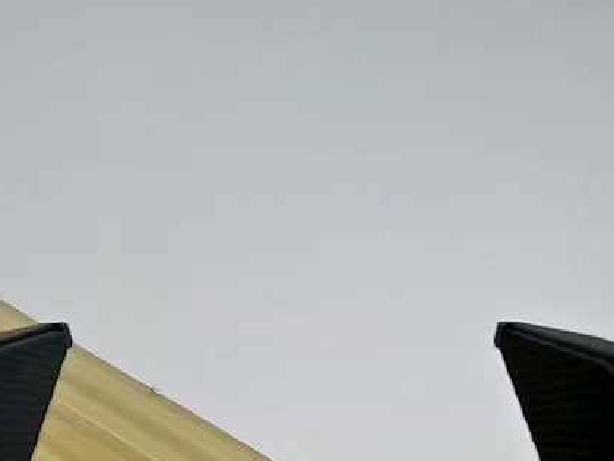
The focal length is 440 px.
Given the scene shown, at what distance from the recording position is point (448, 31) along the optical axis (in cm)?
83.1

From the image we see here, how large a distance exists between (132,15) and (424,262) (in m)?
0.75

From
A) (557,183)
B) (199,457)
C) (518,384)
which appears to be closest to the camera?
(518,384)

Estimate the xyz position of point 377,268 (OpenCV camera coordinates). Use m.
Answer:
(0.126, 0.069, 0.793)

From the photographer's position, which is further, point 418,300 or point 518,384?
point 418,300

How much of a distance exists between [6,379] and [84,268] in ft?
2.96

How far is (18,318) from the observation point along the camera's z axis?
83.0 centimetres

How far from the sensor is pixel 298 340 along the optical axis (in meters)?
0.79

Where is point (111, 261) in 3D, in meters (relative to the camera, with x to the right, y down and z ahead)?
(-0.389, 0.061, 0.868)

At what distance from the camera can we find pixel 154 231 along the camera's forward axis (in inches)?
34.01

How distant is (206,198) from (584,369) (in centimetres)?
82.8

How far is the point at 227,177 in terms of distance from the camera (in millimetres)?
858

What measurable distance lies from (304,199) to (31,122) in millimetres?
601

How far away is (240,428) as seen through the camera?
2.567 feet

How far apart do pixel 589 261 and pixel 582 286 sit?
4.2cm

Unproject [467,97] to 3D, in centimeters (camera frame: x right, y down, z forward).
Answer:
(27.2, -22.3, 81.1)

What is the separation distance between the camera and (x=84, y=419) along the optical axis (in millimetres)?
573

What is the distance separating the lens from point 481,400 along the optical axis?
28.98 inches

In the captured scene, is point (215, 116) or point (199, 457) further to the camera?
point (215, 116)

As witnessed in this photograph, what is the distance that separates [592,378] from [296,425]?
0.78m

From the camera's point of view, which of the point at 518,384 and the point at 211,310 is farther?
the point at 211,310

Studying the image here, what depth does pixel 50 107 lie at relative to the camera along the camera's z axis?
0.93m

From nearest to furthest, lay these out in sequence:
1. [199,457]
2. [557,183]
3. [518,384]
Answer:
1. [518,384]
2. [199,457]
3. [557,183]
